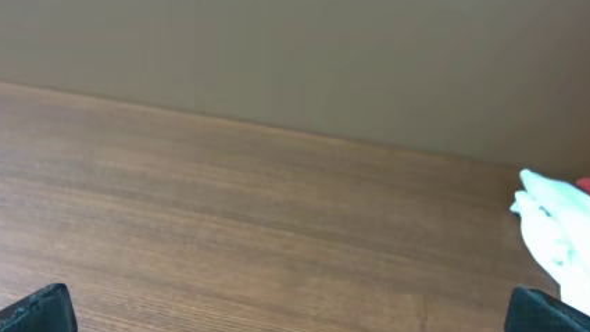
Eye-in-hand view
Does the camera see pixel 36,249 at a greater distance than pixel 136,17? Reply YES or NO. NO
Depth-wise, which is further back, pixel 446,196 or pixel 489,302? Pixel 446,196
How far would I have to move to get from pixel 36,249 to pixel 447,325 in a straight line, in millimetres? Around 331 mm
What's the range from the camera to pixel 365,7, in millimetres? Around 541 mm
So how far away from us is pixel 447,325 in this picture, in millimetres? Around 346 mm
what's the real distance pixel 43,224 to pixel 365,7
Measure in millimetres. Around 417 mm
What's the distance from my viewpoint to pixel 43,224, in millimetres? Around 399 mm
